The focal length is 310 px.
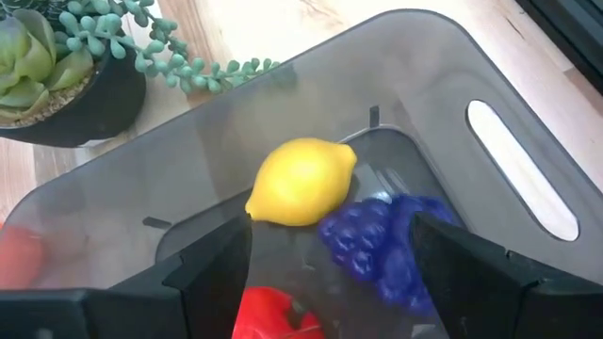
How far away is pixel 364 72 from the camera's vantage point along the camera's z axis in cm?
13.6

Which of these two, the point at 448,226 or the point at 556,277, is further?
the point at 448,226

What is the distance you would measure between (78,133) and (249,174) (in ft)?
0.356

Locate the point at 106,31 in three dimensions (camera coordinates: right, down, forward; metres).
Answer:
(-0.112, -0.080, 0.173)

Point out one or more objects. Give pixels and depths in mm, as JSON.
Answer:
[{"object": "red fruit", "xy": [268, 315], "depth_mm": 124}, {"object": "yellow lemon", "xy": [301, 182], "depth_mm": 142}]

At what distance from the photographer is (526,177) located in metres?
0.109

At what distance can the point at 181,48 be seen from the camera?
0.225 metres

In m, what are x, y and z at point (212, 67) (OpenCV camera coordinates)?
(-0.062, -0.071, 0.209)

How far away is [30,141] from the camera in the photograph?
186mm

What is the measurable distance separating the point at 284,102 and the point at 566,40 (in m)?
0.173

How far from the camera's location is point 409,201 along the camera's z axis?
128 mm

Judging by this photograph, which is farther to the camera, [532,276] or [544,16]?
[544,16]

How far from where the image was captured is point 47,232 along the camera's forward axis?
0.426 feet

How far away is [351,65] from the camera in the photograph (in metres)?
0.129

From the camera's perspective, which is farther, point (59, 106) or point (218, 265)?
point (59, 106)

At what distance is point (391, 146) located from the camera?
0.598 ft

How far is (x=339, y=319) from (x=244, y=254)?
0.309 ft

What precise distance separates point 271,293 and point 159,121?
0.500ft
